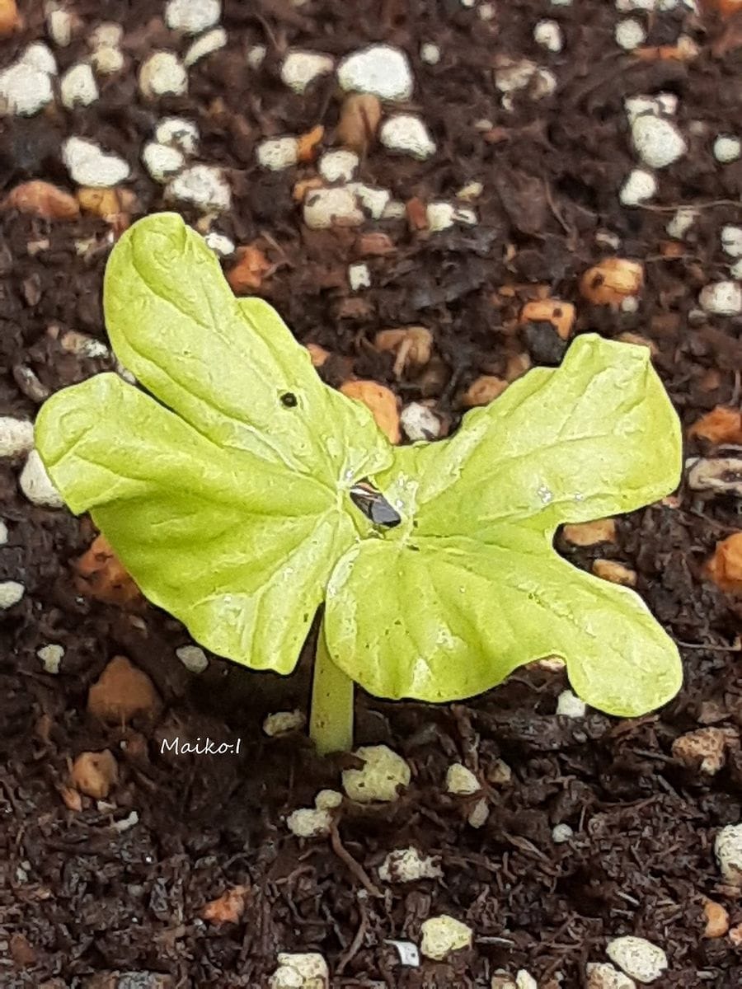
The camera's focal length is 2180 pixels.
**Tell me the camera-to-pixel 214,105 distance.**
~22.3 centimetres

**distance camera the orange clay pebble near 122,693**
~18.4 centimetres

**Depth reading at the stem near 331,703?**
~17.9 centimetres

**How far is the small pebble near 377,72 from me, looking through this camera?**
~22.3 centimetres

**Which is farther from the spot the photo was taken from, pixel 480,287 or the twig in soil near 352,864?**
pixel 480,287

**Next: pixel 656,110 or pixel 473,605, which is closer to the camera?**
pixel 473,605

